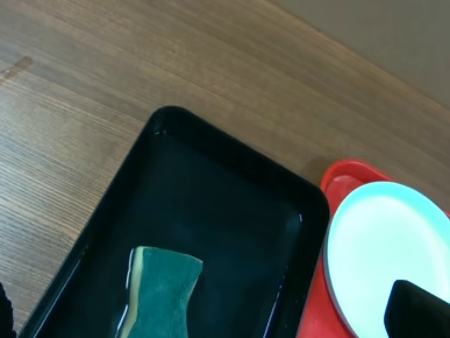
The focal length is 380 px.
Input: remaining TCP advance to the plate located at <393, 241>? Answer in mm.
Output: ~258 millimetres.
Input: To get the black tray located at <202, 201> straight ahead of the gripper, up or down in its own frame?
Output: Down.
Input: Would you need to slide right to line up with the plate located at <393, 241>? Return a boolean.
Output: True
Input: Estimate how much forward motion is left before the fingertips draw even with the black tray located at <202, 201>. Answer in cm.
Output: ~23.3 centimetres.
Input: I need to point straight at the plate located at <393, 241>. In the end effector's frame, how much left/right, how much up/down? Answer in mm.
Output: Right: 209 millimetres; down: 176 millimetres.
